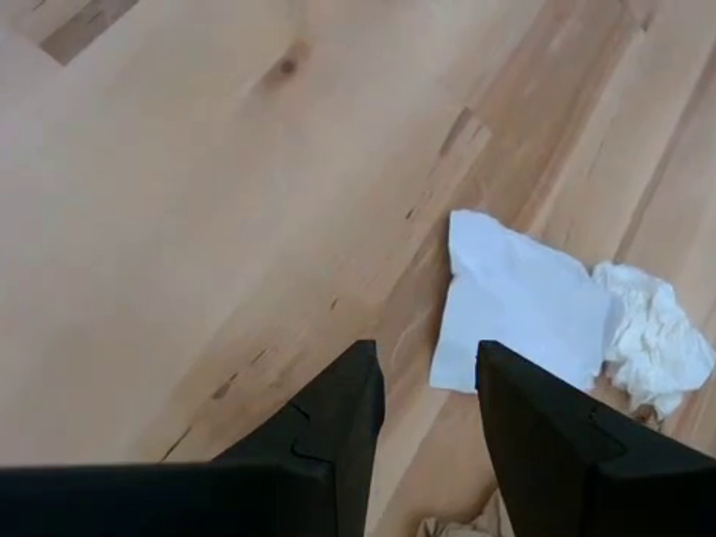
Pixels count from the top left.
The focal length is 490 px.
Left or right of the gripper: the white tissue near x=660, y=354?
right
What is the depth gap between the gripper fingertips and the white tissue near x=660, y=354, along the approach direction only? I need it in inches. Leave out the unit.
4.0
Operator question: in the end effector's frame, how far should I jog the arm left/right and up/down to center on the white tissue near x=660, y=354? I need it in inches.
4.5 right; 2.1 down
